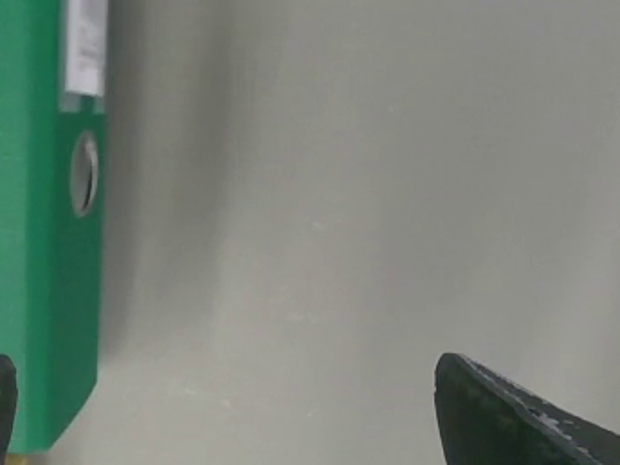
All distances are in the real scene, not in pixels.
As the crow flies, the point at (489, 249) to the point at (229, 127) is 0.124 m.
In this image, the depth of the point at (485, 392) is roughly 0.124 m.
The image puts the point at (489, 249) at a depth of 0.314 m.
